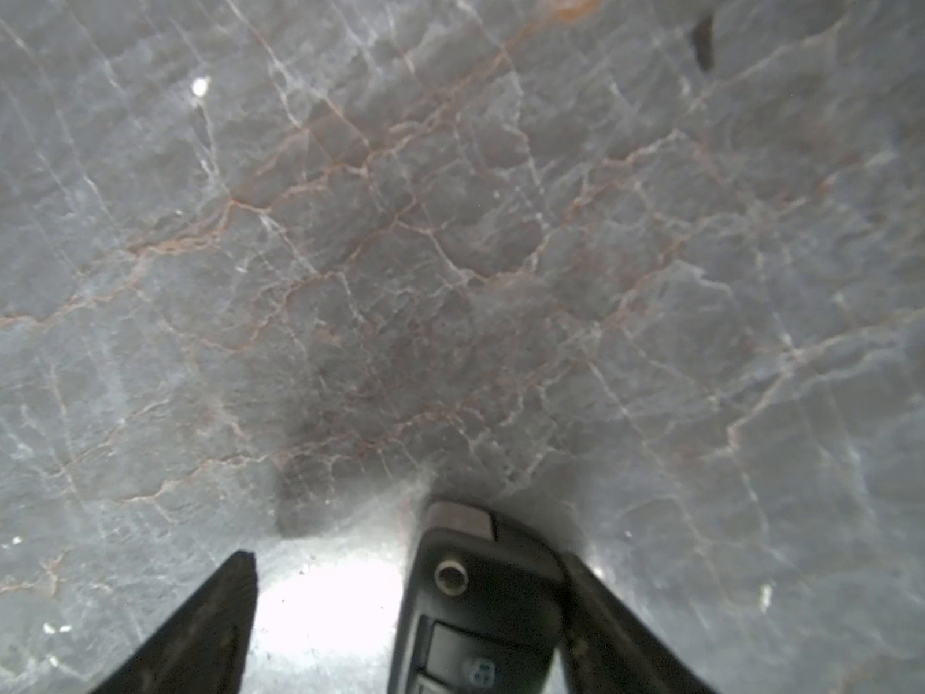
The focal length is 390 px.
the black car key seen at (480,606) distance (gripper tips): 2.4 centimeters
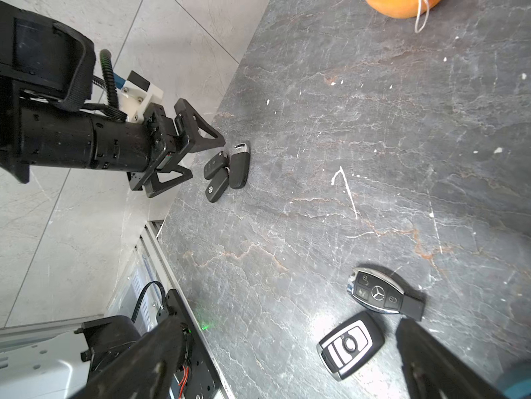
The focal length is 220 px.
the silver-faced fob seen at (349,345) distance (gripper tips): 17.2 centimeters
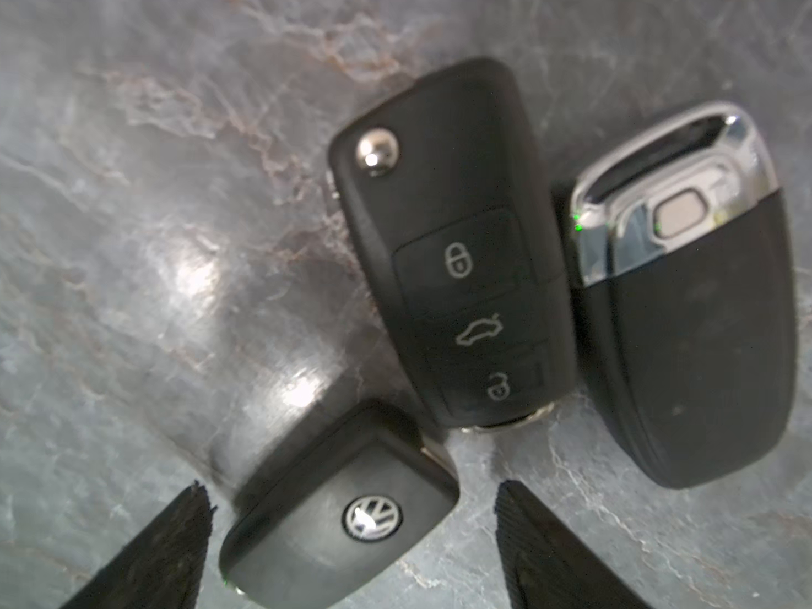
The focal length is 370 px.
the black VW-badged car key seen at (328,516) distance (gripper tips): 1.5 centimeters
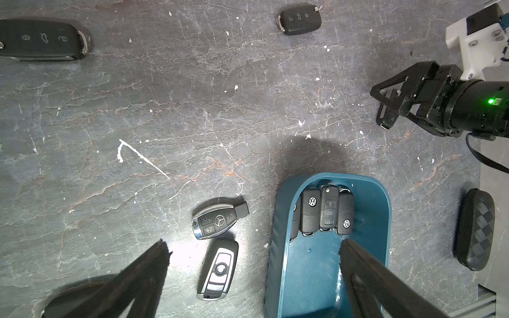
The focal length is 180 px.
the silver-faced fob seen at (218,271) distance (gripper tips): 16.5 centimeters
